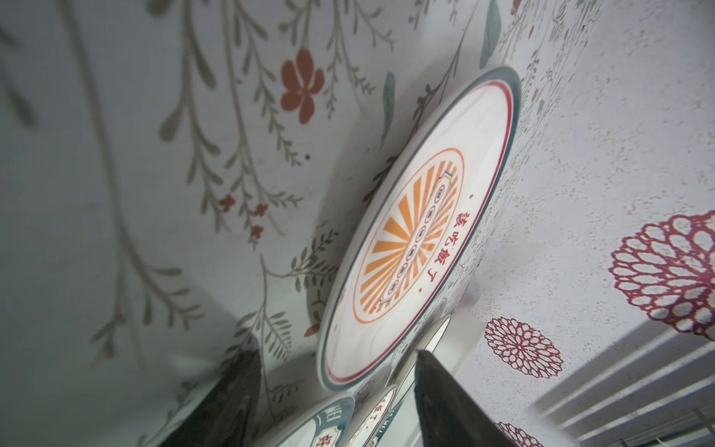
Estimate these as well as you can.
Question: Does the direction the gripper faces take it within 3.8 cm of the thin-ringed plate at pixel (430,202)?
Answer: no

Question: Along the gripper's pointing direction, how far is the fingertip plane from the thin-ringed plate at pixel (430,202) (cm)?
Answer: 6.3 cm

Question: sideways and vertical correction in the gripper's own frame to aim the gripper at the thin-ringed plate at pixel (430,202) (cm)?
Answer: 4.9 cm right and 3.6 cm up

